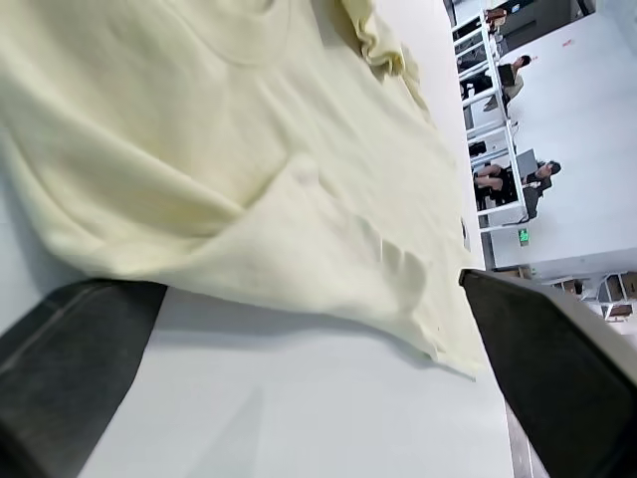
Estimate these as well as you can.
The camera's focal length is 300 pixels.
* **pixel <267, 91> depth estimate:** 13.3 cm
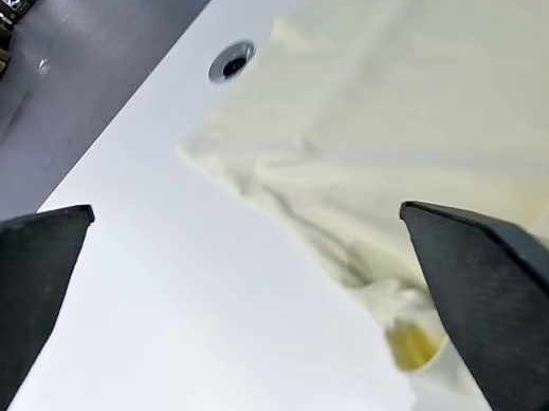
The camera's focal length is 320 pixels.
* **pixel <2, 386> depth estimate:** 6.0 cm
